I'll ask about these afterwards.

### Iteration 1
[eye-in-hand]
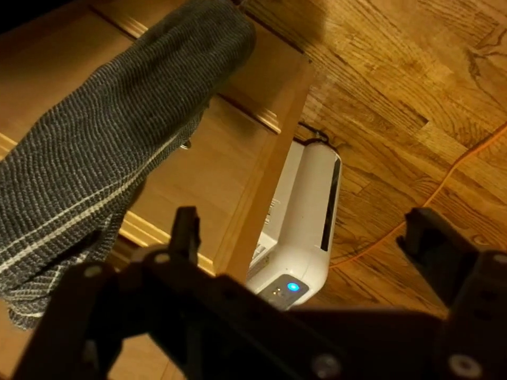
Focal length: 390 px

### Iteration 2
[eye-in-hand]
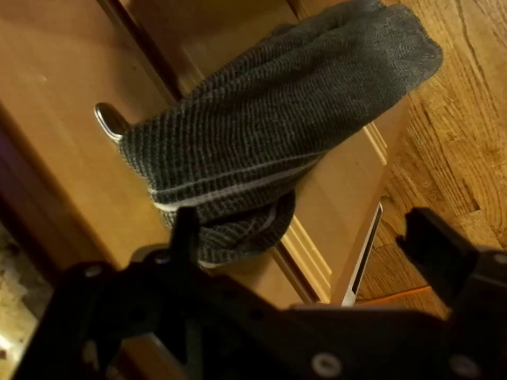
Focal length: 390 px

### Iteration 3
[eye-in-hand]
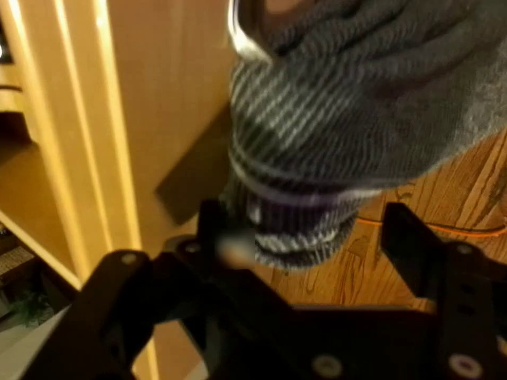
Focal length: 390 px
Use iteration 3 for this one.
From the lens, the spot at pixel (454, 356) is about 2.9 in away.
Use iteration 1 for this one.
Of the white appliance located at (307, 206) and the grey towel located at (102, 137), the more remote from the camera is the white appliance.
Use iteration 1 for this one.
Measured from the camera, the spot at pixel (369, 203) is 48.2 in away.
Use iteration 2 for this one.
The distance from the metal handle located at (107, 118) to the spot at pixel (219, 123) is 2.6 in.
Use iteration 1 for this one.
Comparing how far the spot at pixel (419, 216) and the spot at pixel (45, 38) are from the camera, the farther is the spot at pixel (45, 38).
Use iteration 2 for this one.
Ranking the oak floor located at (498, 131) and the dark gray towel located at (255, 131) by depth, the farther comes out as the oak floor.
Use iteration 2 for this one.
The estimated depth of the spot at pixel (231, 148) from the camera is 9.1 in.
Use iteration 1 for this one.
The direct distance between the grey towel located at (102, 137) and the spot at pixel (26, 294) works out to 5.4 in.
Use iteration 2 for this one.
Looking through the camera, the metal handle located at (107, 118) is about 8.9 in away.
